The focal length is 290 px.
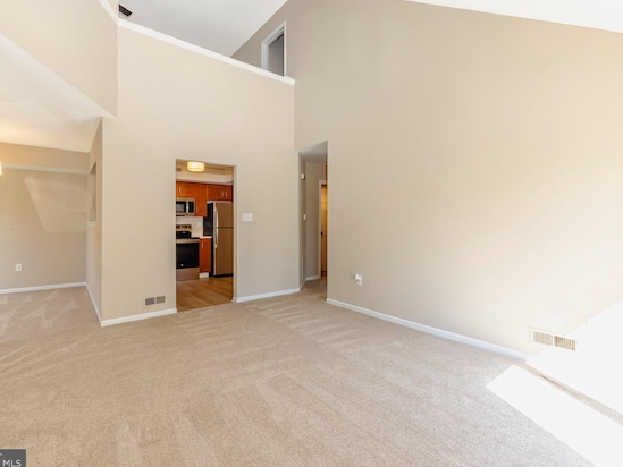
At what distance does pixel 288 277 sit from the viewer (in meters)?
5.04

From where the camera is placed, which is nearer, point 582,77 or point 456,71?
point 582,77

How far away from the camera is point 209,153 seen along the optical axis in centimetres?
419

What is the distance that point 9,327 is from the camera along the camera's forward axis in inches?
135

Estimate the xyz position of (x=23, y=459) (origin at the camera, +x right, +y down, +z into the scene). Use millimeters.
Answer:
(-1445, 1135, 1477)

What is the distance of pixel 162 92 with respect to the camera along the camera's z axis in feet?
12.4

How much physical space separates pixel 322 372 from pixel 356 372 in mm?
276

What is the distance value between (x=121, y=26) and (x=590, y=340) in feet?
18.4

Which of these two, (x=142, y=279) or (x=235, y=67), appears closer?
(x=142, y=279)

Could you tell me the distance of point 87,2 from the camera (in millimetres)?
2834

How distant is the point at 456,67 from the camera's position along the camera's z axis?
9.76 feet

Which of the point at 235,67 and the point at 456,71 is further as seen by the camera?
the point at 235,67

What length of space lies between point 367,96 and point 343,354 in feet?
10.3

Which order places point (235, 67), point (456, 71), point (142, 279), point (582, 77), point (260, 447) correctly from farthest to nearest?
point (235, 67) → point (142, 279) → point (456, 71) → point (582, 77) → point (260, 447)

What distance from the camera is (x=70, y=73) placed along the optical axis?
2.66 metres

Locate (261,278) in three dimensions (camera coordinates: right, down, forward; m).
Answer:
(-0.80, 0.72, 4.74)

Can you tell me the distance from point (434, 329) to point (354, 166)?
228cm

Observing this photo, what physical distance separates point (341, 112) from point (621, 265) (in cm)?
338

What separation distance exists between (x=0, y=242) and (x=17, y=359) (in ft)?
12.7

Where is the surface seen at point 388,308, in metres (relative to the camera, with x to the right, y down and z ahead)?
(0.96, 0.94, 3.66)

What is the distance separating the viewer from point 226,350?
9.17 feet

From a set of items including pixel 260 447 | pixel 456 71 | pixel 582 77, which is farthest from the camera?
pixel 456 71

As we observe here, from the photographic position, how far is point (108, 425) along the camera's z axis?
174 centimetres
